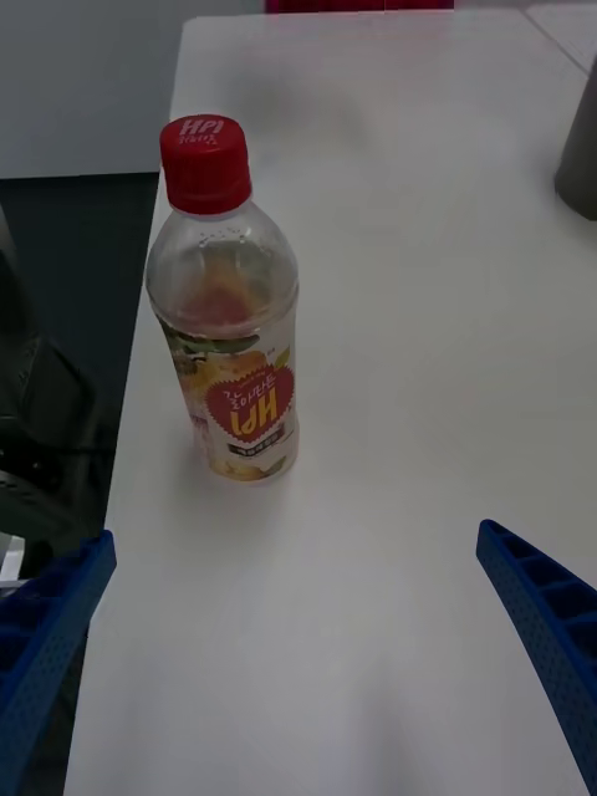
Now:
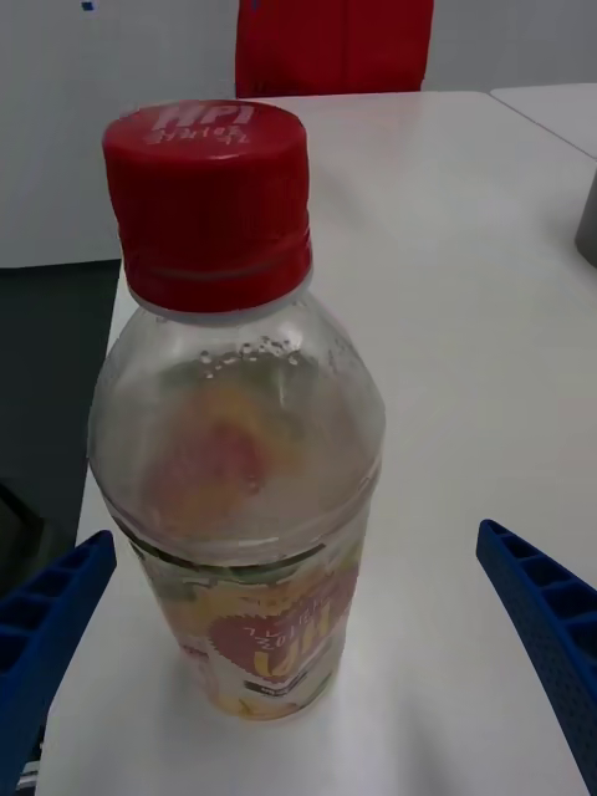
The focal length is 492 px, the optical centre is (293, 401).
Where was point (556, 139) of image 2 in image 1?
[573, 69]
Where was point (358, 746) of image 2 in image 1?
[299, 501]
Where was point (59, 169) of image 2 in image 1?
[95, 77]
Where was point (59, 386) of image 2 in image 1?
[97, 295]
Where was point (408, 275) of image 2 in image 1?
[396, 202]
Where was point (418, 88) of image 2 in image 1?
[451, 6]
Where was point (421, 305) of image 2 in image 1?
[401, 228]
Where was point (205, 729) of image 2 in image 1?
[207, 485]
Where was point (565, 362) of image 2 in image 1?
[508, 280]
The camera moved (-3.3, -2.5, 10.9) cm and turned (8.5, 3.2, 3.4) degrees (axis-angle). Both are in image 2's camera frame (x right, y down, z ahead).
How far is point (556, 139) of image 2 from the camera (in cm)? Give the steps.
In image 1: (573, 69)
Lens distortion: too large to triangulate
Depth ≈ 69.4 cm
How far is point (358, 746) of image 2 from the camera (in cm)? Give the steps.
In image 1: (299, 501)
Lens distortion: too large to triangulate
Depth ≈ 18.3 cm
